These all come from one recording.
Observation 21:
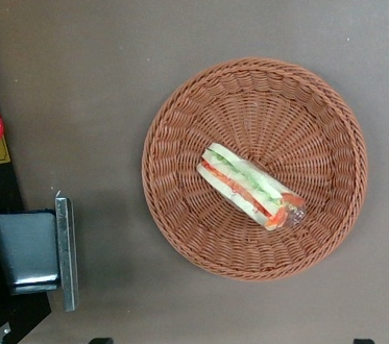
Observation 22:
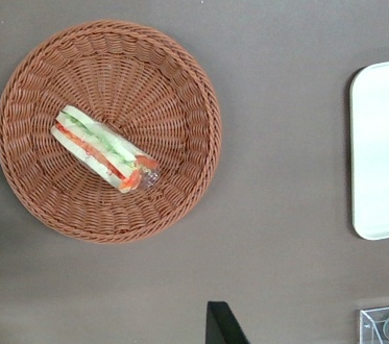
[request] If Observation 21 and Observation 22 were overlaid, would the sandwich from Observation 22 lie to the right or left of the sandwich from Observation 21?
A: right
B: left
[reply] B
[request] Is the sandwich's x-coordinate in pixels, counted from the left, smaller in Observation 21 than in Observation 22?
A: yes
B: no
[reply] B
